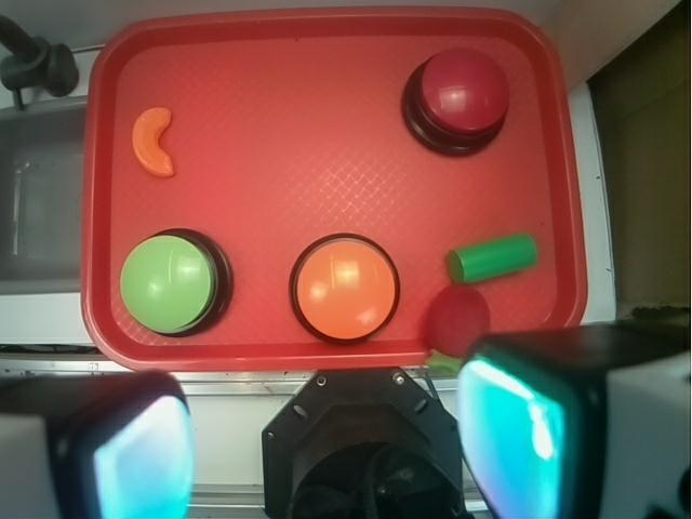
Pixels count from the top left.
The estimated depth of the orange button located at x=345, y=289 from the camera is 0.275 metres.
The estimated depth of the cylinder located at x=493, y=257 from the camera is 0.281 metres.
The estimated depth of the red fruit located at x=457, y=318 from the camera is 0.266 metres.
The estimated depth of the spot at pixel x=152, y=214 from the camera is 0.318 metres.
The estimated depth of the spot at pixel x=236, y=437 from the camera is 0.311 metres.
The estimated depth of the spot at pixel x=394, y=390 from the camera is 0.286 metres.
